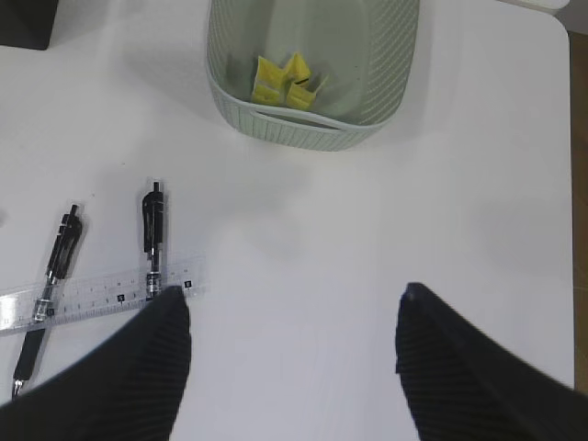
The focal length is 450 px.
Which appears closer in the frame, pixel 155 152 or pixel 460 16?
pixel 155 152

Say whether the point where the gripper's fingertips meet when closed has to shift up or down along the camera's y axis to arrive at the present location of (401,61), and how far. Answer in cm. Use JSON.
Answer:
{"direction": "up", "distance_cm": 13.9}

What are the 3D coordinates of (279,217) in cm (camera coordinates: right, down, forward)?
(-1.4, 1.2, 39.0)

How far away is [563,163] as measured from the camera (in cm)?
44.7

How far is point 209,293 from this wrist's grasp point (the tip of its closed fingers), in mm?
258

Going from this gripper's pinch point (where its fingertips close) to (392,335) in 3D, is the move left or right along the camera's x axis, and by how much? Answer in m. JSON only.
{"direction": "right", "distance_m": 0.082}

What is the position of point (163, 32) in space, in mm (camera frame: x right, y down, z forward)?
(-121, -156, 416)

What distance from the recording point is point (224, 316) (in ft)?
1.191

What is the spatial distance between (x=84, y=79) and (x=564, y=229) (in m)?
0.457

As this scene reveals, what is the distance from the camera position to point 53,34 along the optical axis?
39.9cm

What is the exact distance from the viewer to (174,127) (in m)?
0.395

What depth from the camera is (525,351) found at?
1.297 feet

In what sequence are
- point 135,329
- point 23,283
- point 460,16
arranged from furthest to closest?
point 460,16 > point 23,283 > point 135,329

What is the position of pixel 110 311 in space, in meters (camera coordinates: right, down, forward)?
(-0.140, 0.082, 0.344)

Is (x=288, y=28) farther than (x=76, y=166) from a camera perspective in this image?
Yes

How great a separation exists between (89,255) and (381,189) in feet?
0.829

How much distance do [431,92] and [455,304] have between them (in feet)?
0.665

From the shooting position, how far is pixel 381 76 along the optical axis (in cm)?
39.7

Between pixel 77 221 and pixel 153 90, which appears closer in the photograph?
pixel 77 221

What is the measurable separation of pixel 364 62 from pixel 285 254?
0.661 feet

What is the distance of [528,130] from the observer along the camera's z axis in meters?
0.450

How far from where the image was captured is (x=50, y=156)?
37.3 centimetres

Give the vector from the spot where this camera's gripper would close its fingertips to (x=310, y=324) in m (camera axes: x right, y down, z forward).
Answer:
(0.013, 0.075, 0.250)

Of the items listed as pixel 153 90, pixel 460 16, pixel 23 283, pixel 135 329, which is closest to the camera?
pixel 135 329

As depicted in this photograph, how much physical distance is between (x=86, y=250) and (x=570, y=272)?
16.69 inches

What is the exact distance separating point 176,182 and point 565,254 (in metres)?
0.360

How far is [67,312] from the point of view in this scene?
33.7cm
